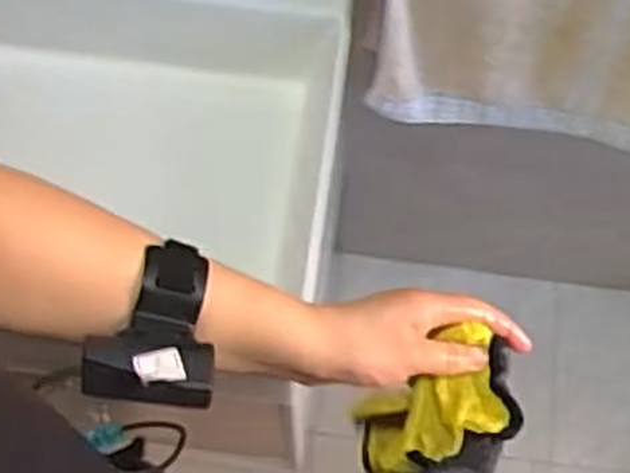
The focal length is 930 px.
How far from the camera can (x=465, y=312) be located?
1.966 ft

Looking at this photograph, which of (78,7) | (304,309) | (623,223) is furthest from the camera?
(623,223)

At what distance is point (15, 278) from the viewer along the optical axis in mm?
497

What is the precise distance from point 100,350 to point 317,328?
0.13 meters

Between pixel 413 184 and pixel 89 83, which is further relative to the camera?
pixel 413 184

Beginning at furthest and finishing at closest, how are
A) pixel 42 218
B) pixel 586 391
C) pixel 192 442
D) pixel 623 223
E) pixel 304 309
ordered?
1. pixel 586 391
2. pixel 623 223
3. pixel 192 442
4. pixel 304 309
5. pixel 42 218

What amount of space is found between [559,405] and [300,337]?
3.813 feet

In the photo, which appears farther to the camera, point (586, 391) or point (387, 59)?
point (586, 391)

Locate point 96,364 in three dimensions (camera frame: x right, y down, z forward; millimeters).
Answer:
(-117, 69, 502)

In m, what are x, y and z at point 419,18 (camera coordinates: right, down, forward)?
(0.102, -0.210, 0.916)

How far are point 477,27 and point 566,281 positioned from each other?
89.1 cm

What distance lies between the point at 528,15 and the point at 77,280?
545 millimetres

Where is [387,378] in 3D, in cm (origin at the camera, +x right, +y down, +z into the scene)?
(4.4, 8.6, 55.6)

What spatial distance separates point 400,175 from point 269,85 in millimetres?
483

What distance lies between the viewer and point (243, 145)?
1048mm

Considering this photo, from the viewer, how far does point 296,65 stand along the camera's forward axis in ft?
3.22

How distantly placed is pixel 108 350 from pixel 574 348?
4.230 feet

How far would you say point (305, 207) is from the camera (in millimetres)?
1061

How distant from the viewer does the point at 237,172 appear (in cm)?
106.3

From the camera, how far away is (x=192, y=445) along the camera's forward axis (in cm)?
124.2

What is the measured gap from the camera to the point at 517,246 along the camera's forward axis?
1.57 m

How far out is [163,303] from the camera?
52.4 centimetres
